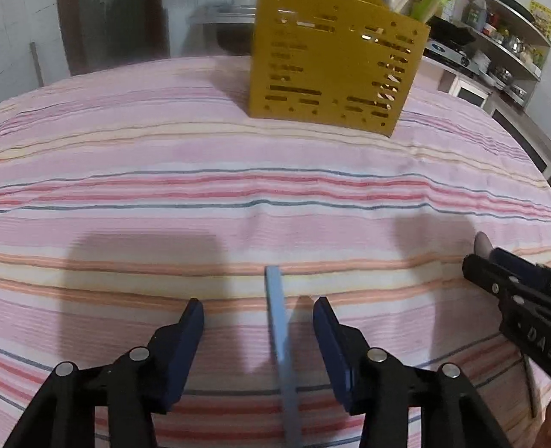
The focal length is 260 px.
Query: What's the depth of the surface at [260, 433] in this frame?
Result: 0.086 metres
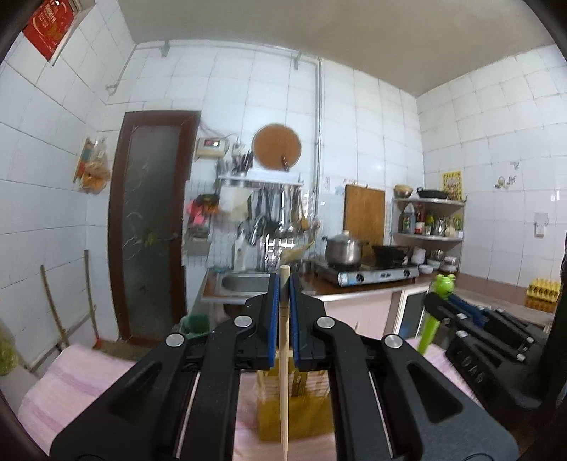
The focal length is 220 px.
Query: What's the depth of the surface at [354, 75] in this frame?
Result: 1.743 metres
